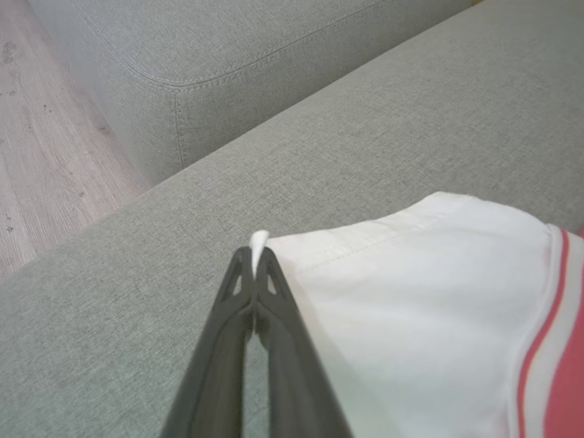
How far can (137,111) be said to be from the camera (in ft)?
1.059

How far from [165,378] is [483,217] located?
0.578 feet

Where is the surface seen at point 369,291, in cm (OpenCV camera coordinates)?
(3.5, 3.3, 14.1)

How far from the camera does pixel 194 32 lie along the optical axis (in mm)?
307

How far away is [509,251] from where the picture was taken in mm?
152

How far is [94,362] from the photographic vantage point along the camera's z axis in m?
0.127

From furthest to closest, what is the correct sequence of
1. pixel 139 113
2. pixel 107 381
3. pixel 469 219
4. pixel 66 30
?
pixel 66 30, pixel 139 113, pixel 469 219, pixel 107 381

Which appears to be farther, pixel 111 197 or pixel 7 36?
pixel 7 36

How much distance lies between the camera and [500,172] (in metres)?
0.190

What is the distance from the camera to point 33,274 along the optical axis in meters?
0.157

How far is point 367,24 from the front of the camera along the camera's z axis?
1.247 feet

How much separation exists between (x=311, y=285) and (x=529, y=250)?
10.6 cm

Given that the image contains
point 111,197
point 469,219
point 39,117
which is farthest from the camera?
point 39,117

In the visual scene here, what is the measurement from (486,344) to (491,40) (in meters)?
0.271

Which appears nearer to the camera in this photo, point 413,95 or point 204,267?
point 204,267

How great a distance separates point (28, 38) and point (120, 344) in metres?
1.267

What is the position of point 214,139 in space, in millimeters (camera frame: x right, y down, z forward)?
(-88, -90, 331)

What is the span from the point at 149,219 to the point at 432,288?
0.522 ft

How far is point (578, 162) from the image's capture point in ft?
0.640

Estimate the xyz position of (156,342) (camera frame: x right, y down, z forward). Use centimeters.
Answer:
(-6.5, 5.9, 13.2)

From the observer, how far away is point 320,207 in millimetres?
176

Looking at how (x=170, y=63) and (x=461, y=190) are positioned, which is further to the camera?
(x=170, y=63)

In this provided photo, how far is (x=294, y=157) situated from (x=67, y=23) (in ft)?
1.471
